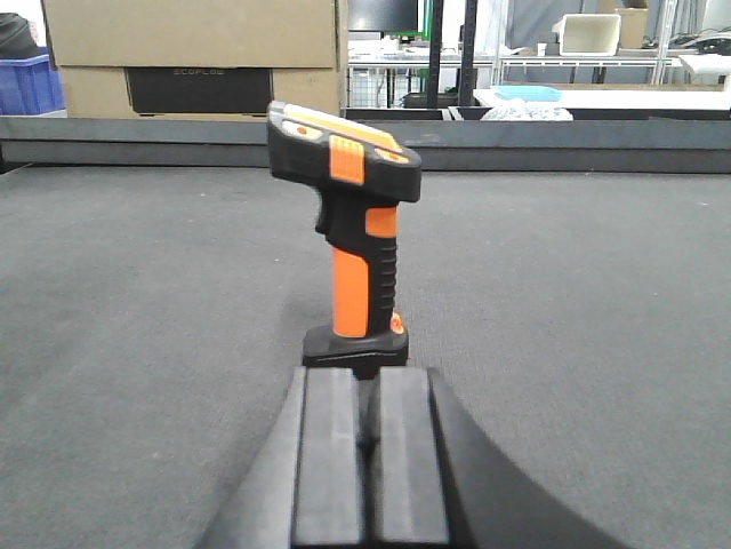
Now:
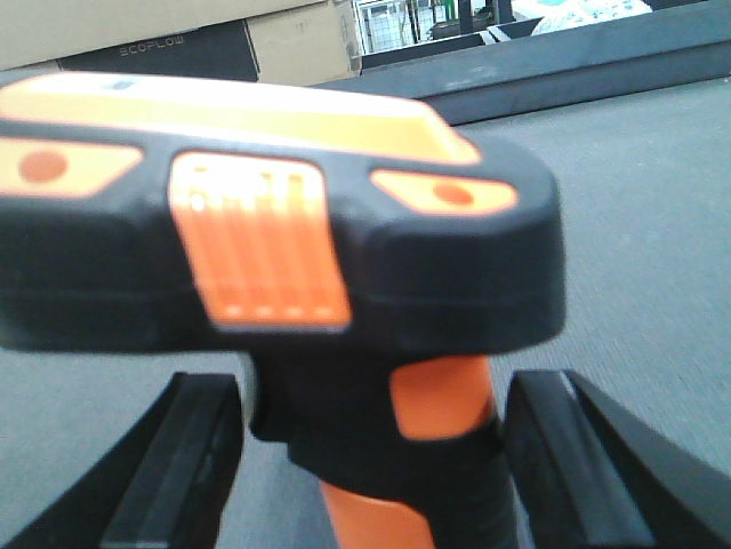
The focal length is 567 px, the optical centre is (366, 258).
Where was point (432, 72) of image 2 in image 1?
[396, 131]
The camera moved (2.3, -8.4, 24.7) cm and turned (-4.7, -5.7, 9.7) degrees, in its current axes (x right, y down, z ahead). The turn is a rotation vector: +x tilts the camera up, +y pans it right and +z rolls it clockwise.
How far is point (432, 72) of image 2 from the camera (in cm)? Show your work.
Match in image 1: (396, 131)
Lens distortion: small
Without the rotation = (396, 131) rotated by (4.7, 5.7, -9.7) degrees = (427, 72)
Shift in x = 427 - 432 = -5 px, too small to triangulate
Depth by eye: about 63.9 cm
